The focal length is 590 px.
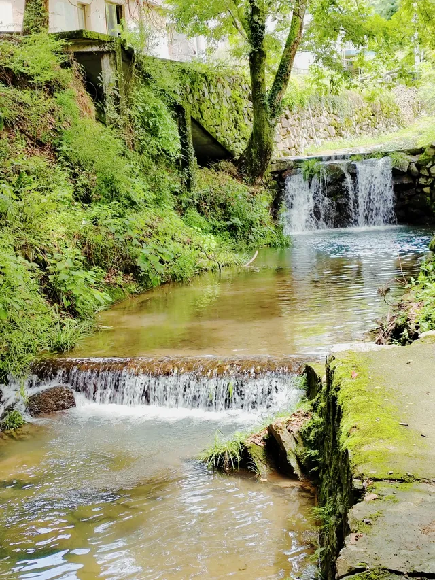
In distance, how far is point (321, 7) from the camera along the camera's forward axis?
42.7ft

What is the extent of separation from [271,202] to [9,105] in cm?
796

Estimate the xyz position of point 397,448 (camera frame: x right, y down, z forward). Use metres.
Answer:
(0.83, 0.73, 2.74)

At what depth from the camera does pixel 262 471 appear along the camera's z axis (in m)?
4.26

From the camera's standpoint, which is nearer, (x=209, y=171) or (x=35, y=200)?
(x=35, y=200)

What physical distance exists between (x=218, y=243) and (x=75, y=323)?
6.18m

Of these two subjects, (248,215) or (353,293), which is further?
(248,215)

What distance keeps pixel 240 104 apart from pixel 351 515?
16.1m

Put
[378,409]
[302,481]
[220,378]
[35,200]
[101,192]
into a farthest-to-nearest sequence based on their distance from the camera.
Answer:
[101,192], [35,200], [220,378], [302,481], [378,409]

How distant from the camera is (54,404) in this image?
5855mm

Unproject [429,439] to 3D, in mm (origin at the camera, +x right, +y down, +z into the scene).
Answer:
(1006, 708, 2812)

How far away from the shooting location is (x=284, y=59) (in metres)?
14.3

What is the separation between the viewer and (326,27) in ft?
45.0

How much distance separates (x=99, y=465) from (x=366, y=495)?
265 centimetres

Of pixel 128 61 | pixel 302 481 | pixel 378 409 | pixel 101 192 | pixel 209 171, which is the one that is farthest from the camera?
pixel 209 171

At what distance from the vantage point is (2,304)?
6.05m

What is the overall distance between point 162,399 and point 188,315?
237cm

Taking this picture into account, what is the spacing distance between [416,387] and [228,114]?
1398 centimetres

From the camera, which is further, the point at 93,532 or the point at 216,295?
the point at 216,295

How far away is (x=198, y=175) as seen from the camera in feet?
48.1

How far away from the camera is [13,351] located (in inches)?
245

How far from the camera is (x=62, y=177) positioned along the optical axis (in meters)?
9.91

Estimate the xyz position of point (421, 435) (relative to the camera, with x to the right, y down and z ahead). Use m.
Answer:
(0.98, 0.70, 2.87)
